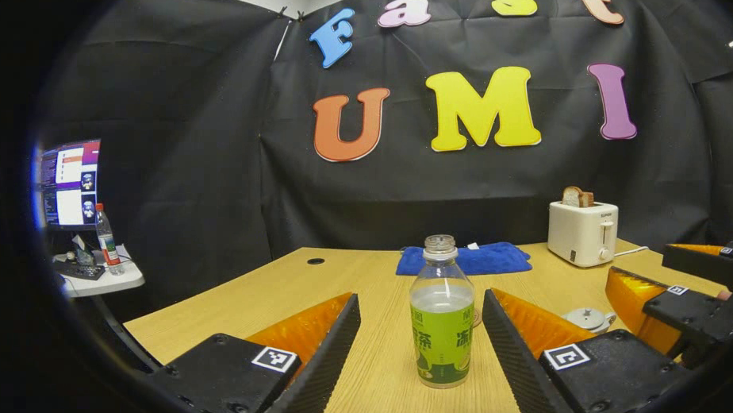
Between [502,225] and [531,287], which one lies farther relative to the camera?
[502,225]

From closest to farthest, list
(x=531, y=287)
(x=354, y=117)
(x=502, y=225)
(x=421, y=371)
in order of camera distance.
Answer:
(x=421, y=371) → (x=531, y=287) → (x=502, y=225) → (x=354, y=117)

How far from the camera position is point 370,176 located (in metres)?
0.781

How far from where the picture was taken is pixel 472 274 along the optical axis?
500 millimetres

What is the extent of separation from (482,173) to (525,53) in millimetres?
490

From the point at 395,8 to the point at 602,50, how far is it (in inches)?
32.48

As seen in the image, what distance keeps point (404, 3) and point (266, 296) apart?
120.7cm

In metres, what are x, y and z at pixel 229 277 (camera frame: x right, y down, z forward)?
(-0.514, 0.293, 0.803)

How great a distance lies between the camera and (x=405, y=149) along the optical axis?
735mm

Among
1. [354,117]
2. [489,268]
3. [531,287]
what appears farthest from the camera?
[354,117]

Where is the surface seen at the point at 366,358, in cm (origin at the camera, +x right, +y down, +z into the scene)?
(-1.2, 21.7, 26.9)

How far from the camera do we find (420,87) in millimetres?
709

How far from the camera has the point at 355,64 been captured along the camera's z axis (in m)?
0.824

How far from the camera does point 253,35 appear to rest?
850 mm

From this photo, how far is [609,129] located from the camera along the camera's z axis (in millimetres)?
454

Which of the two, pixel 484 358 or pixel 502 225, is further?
pixel 502 225

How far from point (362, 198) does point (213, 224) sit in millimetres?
544

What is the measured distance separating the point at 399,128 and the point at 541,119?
0.436m

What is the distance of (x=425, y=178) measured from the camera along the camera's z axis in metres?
0.707

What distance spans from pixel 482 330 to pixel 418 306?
7.53 inches

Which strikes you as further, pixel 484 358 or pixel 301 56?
pixel 301 56

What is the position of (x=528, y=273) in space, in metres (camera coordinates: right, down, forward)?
(0.331, 0.169, 0.437)

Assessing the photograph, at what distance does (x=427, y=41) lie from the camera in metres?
0.685
